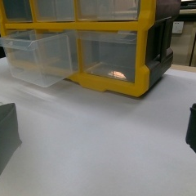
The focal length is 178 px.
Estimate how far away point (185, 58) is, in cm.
144.5
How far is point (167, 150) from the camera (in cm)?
19.0
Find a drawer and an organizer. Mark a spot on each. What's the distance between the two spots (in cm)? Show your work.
Drawer: pixel (37, 57), depth ≈ 28.0 cm
Organizer: pixel (117, 49), depth ≈ 28.9 cm
Difference across the image ≈ 12.9 cm
Depth difference = 28.9 - 28.0 = 0.9 cm
Total distance = √(difference across the image² + depth difference²) = √(12.9² + 0.9²) = 12.9 cm
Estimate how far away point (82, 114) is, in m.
0.266
